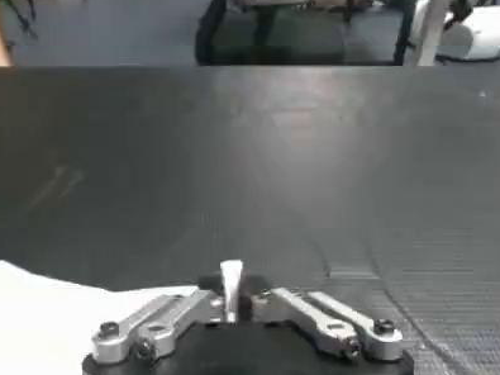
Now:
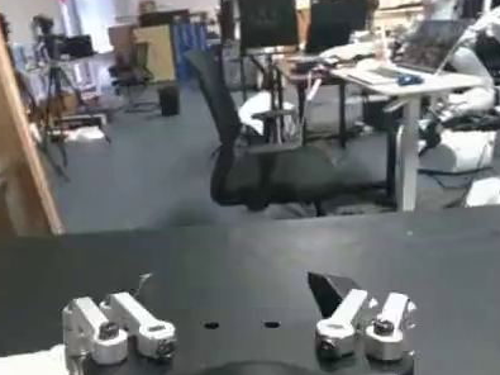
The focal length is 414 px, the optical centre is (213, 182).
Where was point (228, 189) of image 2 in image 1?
[216, 47]
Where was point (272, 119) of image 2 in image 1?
out of view
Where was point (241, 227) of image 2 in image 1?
[231, 69]
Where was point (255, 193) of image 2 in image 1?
[247, 56]
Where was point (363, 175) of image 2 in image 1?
[368, 54]
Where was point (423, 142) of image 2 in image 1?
[450, 14]
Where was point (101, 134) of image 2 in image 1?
out of view
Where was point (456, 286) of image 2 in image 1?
out of view
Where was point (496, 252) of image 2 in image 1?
out of view
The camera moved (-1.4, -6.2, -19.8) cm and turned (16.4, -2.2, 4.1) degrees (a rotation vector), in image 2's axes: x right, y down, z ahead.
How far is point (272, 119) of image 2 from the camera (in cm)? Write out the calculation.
Match in image 1: out of view, so can't triangulate
Depth by eye ~ 203.2 cm
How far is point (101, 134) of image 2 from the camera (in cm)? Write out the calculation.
Match in image 1: out of view, so can't triangulate
Depth by eye ~ 471.4 cm
